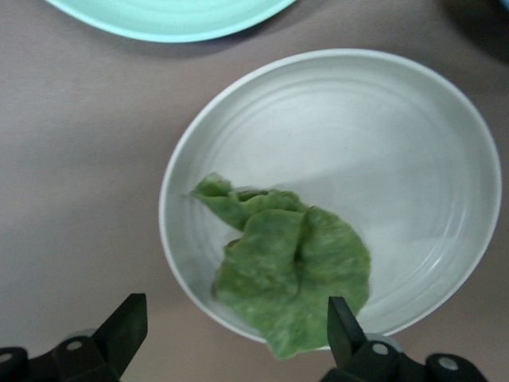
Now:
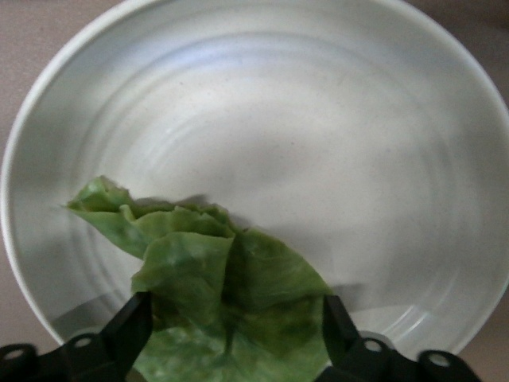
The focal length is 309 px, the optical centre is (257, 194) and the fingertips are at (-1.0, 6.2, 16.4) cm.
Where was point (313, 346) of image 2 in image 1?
[356, 290]
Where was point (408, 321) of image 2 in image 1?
[427, 265]
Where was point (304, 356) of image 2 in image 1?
[350, 296]
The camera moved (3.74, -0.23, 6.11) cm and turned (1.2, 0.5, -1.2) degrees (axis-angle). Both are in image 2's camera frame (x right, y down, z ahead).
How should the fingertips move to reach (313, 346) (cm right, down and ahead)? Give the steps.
Match in image 1: (356, 290)
Lens distortion: small
Without the rotation = (356, 290) rotated by (-1.2, -0.5, 1.2) degrees = (352, 299)
Parallax in y = 299 − 346 = -47 px
Pixels from centre = 299 − 194 = 105 px
Depth = (focal length × move down − pixels from centre × move ahead) ÷ parallax = (309 × (-0.23) − 105 × 6.11) ÷ (-47) = (-71.07 − 641.55) ÷ (-47) = -712.62 ÷ (-47) = 15.2 cm
Right of the camera = (x − centre x) × depth ÷ focal length = (313 − 257) × 15.2 ÷ 309 = 2.8 cm
Down from the camera = (y − centre y) × depth ÷ focal length = (346 − 194) × 15.2 ÷ 309 = 7.5 cm
From the fingertips = (right, down, depth) − fingertips = (2.8, 7.5, 15.2) − (-1.0, 6.2, 16.4) = (3.8, 1.3, -1.2) cm
Would closing now pinch that exact spot? maybe
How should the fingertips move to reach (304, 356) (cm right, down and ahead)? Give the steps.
Match in image 1: (350, 296)
Lens distortion: small
Without the rotation = (350, 296) rotated by (-1.2, -0.5, 1.2) degrees = (345, 305)
Parallax in y = 305 − 356 = -51 px
Pixels from centre = 305 − 194 = 111 px
Depth = (focal length × move down − pixels from centre × move ahead) ÷ parallax = (309 × (-0.23) − 111 × 6.11) ÷ (-51) = (-71.07 − 678.21) ÷ (-51) = -749.28 ÷ (-51) = 14.7 cm
Right of the camera = (x − centre x) × depth ÷ focal length = (304 − 257) × 14.7 ÷ 309 = 2.2 cm
Down from the camera = (y − centre y) × depth ÷ focal length = (356 − 194) × 14.7 ÷ 309 = 7.7 cm
From the fingertips = (right, down, depth) − fingertips = (2.2, 7.7, 14.7) − (-1.0, 6.2, 16.4) = (3.2, 1.5, -1.7) cm
Would closing now pinch that exact spot? maybe
